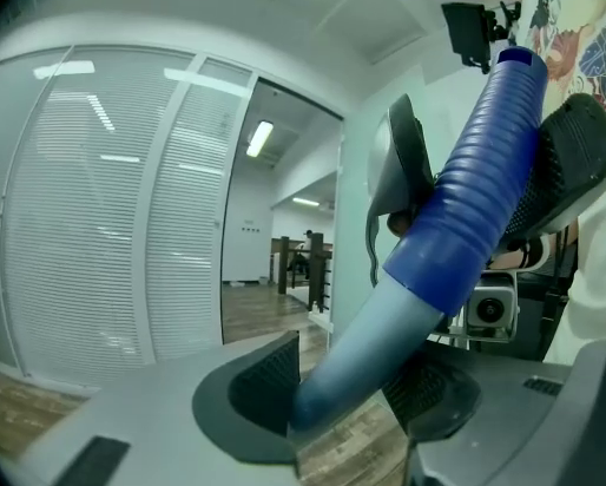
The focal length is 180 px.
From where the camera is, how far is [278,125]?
146.90 inches

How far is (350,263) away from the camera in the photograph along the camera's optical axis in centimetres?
146.0

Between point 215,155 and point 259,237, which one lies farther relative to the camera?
point 259,237

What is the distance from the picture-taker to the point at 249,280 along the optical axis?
5.077 meters

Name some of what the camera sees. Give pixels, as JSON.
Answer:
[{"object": "mop handle", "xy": [472, 202]}]

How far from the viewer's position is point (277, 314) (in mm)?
2921

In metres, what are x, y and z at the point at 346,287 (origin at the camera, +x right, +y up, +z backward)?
(0.373, -0.394, -1.505)

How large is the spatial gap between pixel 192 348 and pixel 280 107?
4086 mm

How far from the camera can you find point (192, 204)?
1099mm

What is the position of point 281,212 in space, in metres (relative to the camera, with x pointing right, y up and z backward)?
(-0.650, 0.883, -5.243)

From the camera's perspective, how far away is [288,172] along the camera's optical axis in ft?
14.580

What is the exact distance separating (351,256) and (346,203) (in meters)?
0.498

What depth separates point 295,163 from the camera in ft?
13.402

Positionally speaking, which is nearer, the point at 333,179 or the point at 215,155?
the point at 215,155

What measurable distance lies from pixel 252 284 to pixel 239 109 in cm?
459.9

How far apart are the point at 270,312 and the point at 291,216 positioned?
2.913m

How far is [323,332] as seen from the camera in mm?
2256

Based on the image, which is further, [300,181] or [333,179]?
[300,181]
